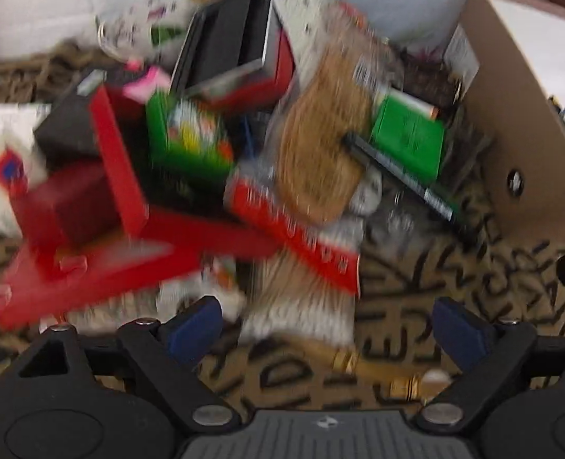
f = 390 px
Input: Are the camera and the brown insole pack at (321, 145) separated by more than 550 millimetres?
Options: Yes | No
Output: No
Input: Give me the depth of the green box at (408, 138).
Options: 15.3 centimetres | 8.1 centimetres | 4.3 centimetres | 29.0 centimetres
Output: 29.0 centimetres
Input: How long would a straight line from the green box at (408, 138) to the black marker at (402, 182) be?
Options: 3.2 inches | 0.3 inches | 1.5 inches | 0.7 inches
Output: 1.5 inches
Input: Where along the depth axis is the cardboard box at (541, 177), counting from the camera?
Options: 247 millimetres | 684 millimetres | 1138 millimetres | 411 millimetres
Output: 247 millimetres
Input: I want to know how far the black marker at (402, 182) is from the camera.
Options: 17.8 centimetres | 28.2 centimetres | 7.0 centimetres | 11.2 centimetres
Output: 28.2 centimetres
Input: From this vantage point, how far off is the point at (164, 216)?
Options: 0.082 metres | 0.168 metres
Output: 0.168 metres
